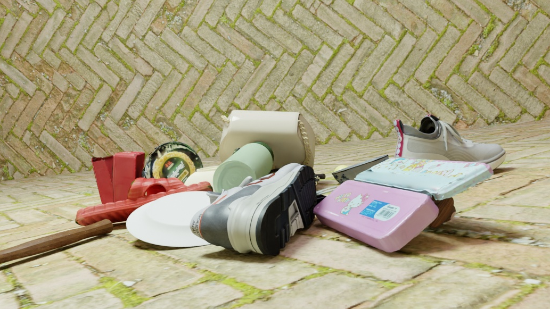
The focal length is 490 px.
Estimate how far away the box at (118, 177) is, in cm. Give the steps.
Opposite edges: (92, 163), (144, 163)
True span across the view ~ 12.3 cm
Apparent span = 144 - 92 = 52 px
Depth = focal length * true span / apparent span = 490 * 12.3 / 52 = 115.9 cm
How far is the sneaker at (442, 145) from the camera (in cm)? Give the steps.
Opposite edges: (397, 137), (504, 150)
True span across the view ~ 21.1 cm
Apparent span = sqrt((504 - 397)**2 + (150 - 137)**2) = 108 px
Depth = focal length * true span / apparent span = 490 * 21.1 / 108 = 95.7 cm
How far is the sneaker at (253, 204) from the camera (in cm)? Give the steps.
Opposite edges: (214, 245), (311, 167)
True span across the view ~ 16.3 cm
Apparent span = sqrt((311 - 214)**2 + (245 - 167)**2) = 124 px
Depth = focal length * true span / apparent span = 490 * 16.3 / 124 = 64.4 cm
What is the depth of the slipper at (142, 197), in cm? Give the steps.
Opposite edges: (83, 225), (206, 182)
True span across the view ~ 23.4 cm
Apparent span = sqrt((206 - 83)**2 + (225 - 182)**2) = 130 px
Depth = focal length * true span / apparent span = 490 * 23.4 / 130 = 88.2 cm
